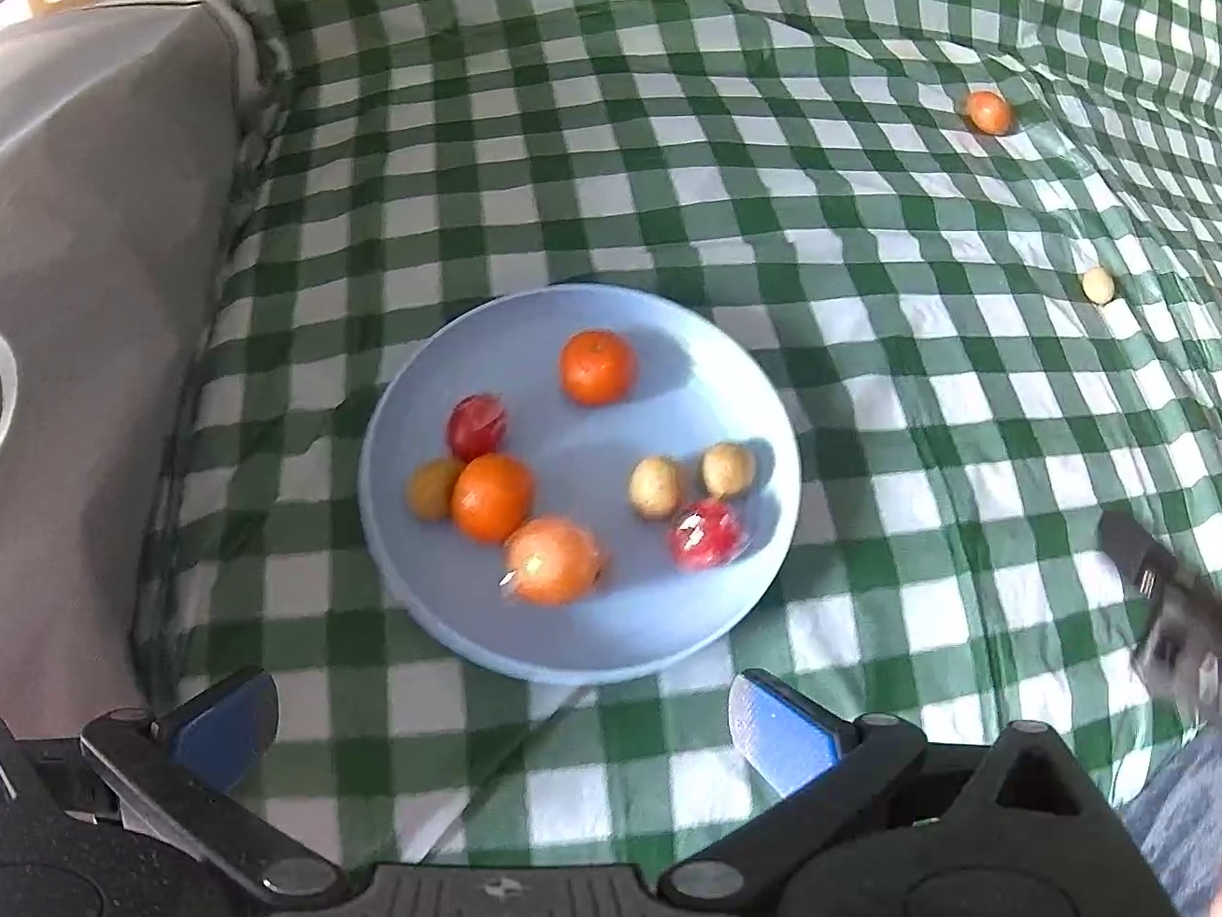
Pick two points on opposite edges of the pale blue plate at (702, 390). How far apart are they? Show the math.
Physical span ≈ 19.8 cm
Edges: (363, 527), (795, 443)
Span in the image = √((795 − 363)² + (527 − 443)²) = 440 px
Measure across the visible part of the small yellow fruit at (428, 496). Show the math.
Physical span ≈ 2.9 cm
Edges: (422, 520), (440, 458)
Span in the image = √((440 − 422)² + (520 − 458)²) = 65 px
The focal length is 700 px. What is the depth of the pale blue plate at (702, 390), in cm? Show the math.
Depth = focal length × physical span ÷ span in the image = 700 × 19.8 ÷ 440 = 31.5 cm
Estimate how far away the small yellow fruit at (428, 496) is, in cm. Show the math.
Depth = focal length × physical span ÷ span in the image = 700 × 2.9 ÷ 65 = 31.2 cm
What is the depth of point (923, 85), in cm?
42.1
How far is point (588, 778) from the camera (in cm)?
27.3
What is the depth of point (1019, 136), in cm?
39.6
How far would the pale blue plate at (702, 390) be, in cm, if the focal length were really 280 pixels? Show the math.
Depth = focal length × physical span ÷ span in the image = 280 × 19.8 ÷ 440 = 12.6 cm
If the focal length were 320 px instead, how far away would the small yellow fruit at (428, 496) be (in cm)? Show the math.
Depth = focal length × physical span ÷ span in the image = 320 × 2.9 ÷ 65 = 14.3 cm
